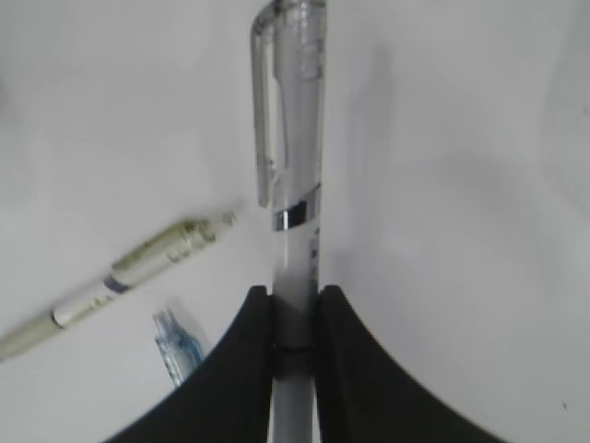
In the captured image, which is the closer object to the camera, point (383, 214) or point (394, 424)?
point (394, 424)

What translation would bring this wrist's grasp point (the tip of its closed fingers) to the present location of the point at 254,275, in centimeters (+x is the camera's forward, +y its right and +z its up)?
(7.8, -1.7, -0.6)

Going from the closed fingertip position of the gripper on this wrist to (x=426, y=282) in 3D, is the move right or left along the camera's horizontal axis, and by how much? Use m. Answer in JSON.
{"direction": "right", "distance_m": 0.055}

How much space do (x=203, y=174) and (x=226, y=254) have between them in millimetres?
36

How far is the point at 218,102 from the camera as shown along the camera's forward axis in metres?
0.181

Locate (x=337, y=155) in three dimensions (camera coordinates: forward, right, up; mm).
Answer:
(181, 16, 19)

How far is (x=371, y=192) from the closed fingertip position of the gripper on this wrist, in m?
0.076

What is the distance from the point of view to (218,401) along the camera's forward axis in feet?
0.228

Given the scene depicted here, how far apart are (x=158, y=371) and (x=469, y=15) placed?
0.665 feet

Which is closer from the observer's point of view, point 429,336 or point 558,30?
point 558,30

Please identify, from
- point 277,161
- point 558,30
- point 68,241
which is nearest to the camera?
point 277,161

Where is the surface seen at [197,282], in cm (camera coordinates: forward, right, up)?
(20.3, -4.4, -3.5)

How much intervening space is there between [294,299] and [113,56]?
0.428 ft

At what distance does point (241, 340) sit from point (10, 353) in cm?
18.4

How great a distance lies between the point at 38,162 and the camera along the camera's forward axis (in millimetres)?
198

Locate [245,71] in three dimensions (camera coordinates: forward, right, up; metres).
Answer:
(0.177, -0.020, 0.051)

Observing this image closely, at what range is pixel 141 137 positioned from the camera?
189 millimetres

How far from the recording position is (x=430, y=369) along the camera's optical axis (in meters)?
0.201

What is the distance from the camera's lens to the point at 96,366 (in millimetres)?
222

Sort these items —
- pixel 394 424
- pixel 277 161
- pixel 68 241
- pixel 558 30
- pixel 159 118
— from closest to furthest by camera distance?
pixel 394 424 < pixel 277 161 < pixel 558 30 < pixel 159 118 < pixel 68 241

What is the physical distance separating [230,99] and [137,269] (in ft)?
0.271

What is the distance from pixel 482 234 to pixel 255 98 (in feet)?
0.344

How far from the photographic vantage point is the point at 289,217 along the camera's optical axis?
0.105 metres

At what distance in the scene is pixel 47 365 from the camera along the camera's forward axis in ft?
0.743

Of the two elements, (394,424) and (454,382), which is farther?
(454,382)

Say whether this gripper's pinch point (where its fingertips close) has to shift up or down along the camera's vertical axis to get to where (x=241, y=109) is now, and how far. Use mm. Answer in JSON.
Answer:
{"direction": "up", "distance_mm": 63}

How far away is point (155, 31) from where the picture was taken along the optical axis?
0.583 feet
